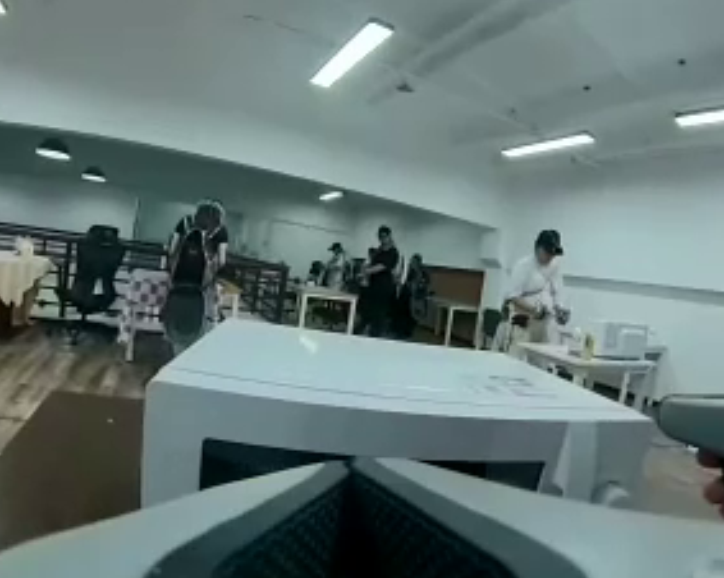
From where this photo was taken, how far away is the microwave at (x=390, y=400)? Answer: 295 mm
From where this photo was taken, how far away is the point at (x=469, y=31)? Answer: 3188 mm
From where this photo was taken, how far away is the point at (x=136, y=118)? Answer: 3721 mm
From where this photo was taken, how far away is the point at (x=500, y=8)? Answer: 2786 mm
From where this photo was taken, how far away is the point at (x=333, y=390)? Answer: 297 mm
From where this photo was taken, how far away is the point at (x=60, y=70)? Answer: 3173 mm
